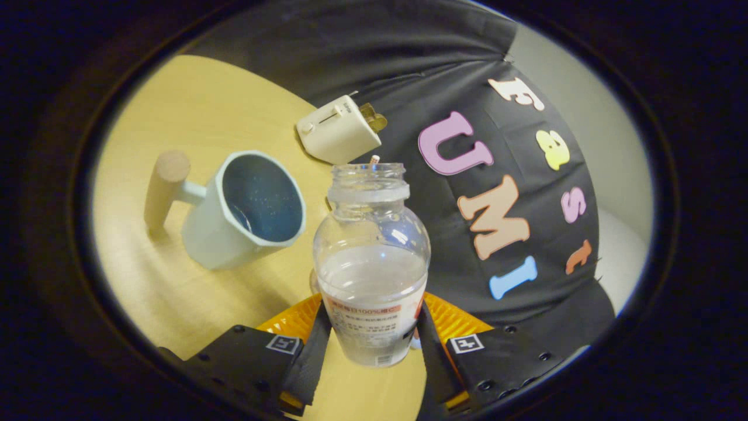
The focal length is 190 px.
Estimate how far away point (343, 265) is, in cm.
8.8
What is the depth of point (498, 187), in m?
0.73
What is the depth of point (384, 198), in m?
0.09
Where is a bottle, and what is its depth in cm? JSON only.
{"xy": [372, 247], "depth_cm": 8.8}
